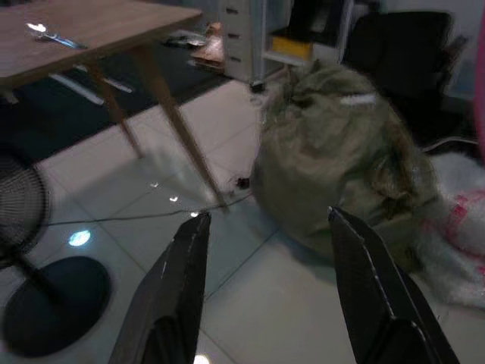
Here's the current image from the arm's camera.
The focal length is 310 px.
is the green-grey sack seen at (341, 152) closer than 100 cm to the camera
Yes
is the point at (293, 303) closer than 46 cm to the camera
No
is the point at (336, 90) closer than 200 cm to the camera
Yes
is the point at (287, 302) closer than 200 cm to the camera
Yes
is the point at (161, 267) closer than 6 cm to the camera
No
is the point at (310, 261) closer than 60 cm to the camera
No
